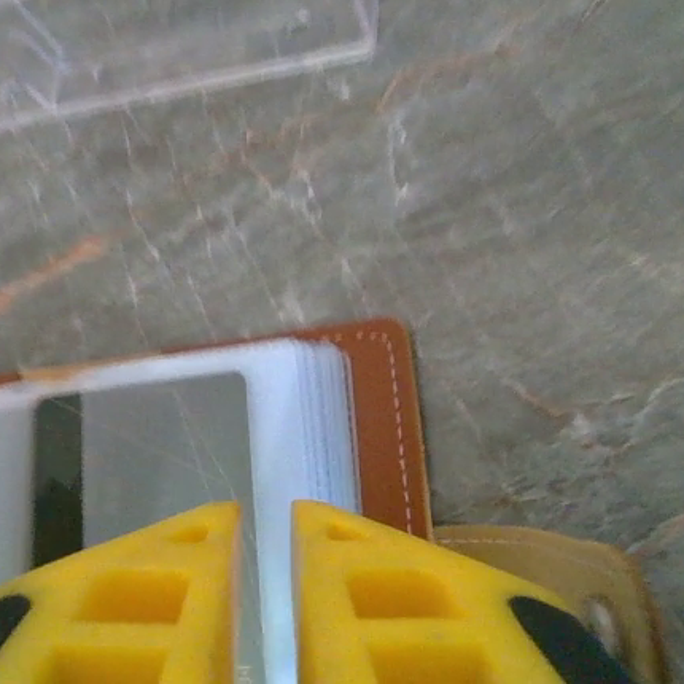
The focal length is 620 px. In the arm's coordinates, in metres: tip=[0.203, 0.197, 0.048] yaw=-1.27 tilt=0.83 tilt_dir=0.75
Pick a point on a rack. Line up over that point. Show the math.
Rack: pixel (69, 15)
Spot straight below the gripper: (348, 514)
Offset right in the picture ≈ -0.084 m
Offset up in the picture ≈ 0.148 m
Picture right, in the arm's axes = (cos(yaw), sin(yaw)) = (cos(-1.27), sin(-1.27)) = (0.296, -0.955)
Picture up, in the arm's axes = (-sin(yaw), cos(yaw)) = (0.955, 0.296)
Move = offset right * picture right + offset up * picture up = -0.084 * (0.296, -0.955) + 0.148 * (0.955, 0.296) = (0.116, 0.124) m
Target = tip + move = (0.203, 0.197) + (0.116, 0.124) = (0.319, 0.321) m
Length of the move = sqrt(0.116^2 + 0.124^2) = 0.170 m
Lined up already (within 0.02 m)? 0.170 >= 0.02, so no
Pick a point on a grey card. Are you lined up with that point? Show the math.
Grey card: pixel (148, 447)
Spot straight below the gripper: (348, 514)
Offset right in the picture ≈ -0.041 m
Offset up in the picture ≈ 0.014 m
Picture right, in the arm's axes = (cos(yaw), sin(yaw)) = (cos(-1.27), sin(-1.27)) = (0.296, -0.955)
Picture up, in the arm's axes = (-sin(yaw), cos(yaw)) = (0.955, 0.296)
Move = offset right * picture right + offset up * picture up = -0.041 * (0.296, -0.955) + 0.014 * (0.955, 0.296) = (0.001, 0.043) m
Target = tip + move = (0.203, 0.197) + (0.001, 0.043) = (0.204, 0.240) m
Length of the move = sqrt(0.001^2 + 0.043^2) = 0.043 m
Lined up (within 0.02 m)? 0.043 >= 0.02, so no
